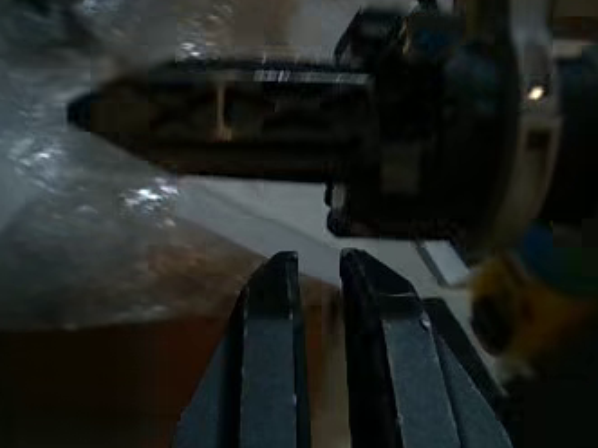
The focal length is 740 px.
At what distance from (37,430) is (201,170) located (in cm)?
72.3

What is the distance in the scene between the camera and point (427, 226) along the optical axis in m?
0.20

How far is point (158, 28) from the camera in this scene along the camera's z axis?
691 mm

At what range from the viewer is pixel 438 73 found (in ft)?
0.61

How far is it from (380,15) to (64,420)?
29.34 inches

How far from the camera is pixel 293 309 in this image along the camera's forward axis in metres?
0.09

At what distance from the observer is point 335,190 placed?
0.661 ft

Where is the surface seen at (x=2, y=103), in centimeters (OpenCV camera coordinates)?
(-26.9, -10.9, 64.8)

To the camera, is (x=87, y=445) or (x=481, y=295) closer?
(x=87, y=445)

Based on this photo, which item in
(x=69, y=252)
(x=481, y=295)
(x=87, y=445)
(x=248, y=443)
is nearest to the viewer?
(x=248, y=443)

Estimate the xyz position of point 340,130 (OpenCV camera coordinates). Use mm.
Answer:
(11, -23, 183)

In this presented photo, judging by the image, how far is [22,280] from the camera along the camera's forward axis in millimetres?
606

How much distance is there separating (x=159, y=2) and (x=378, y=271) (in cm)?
64.6

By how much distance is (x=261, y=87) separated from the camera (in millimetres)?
175

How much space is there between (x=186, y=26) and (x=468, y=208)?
564 millimetres

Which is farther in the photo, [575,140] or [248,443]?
[575,140]

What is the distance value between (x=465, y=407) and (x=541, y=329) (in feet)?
3.23

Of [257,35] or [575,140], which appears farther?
[257,35]

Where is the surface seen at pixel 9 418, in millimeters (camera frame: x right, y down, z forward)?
(-323, 217, 815)

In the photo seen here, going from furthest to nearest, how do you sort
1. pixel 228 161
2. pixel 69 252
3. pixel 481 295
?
pixel 481 295 > pixel 69 252 > pixel 228 161

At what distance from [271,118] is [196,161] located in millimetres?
23

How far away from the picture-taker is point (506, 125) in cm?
18.4

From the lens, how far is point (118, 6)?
2.165 feet
